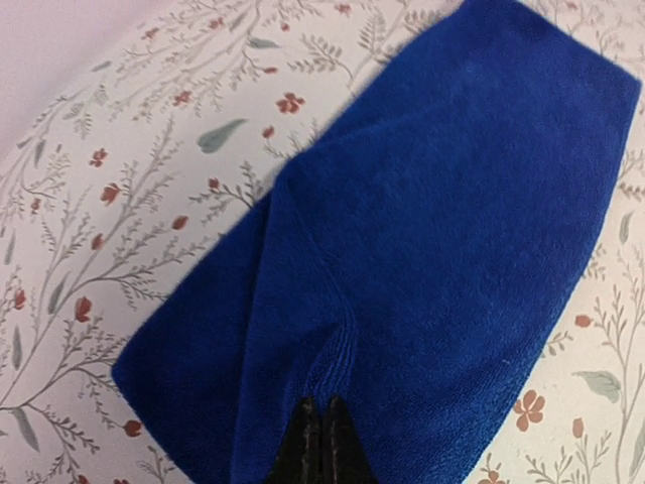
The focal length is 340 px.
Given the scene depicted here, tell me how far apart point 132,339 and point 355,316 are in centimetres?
11.0

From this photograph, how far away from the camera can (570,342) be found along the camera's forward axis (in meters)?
0.121

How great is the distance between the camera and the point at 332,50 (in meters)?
0.205

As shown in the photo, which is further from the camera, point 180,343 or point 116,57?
point 116,57

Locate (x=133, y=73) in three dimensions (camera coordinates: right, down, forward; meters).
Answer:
(-0.156, -0.137, 0.237)

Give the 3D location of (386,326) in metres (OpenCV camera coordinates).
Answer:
(0.025, 0.034, 0.126)

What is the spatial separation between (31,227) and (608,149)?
380 mm

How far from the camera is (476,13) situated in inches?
7.23

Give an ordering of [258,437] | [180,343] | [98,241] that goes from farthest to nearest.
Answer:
[98,241]
[180,343]
[258,437]

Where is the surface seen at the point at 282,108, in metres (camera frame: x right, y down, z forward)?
(-0.021, -0.075, 0.191)

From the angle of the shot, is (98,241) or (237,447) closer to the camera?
(237,447)

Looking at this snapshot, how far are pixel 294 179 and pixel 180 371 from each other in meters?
0.101

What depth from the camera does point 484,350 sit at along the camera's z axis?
4.56 inches

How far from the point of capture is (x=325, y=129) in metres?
0.174

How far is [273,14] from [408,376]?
26.5 cm

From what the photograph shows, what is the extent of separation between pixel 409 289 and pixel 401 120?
0.085 m

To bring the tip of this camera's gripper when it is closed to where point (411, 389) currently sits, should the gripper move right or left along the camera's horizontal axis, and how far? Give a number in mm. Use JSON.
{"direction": "right", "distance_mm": 34}

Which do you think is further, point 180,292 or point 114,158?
point 114,158

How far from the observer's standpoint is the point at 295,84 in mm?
197

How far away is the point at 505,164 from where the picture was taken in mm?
143

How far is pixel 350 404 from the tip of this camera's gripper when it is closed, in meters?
0.027

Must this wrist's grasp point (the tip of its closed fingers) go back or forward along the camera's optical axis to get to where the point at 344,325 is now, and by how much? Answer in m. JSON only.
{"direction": "forward", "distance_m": 0.034}

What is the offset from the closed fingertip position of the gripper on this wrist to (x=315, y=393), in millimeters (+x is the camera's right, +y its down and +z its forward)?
(-2, 6, 24)

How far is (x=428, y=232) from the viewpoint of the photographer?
138 mm

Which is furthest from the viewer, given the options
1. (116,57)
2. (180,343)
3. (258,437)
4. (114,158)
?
(116,57)

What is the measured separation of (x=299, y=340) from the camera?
0.128 m

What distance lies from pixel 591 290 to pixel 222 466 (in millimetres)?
182
